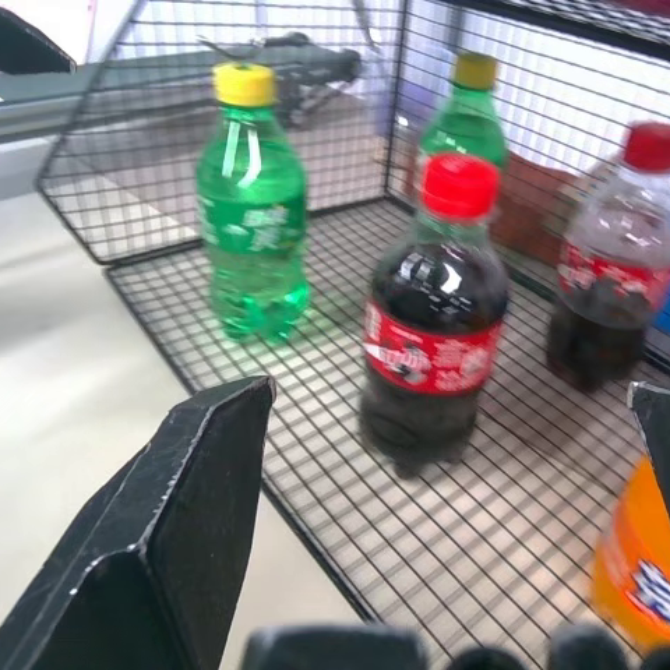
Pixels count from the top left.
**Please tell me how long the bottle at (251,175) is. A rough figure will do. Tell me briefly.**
Around 16 cm, longest side.

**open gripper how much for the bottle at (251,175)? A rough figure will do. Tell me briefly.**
Approximately 6 cm.

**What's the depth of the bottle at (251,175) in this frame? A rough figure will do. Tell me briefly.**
30 cm or so.

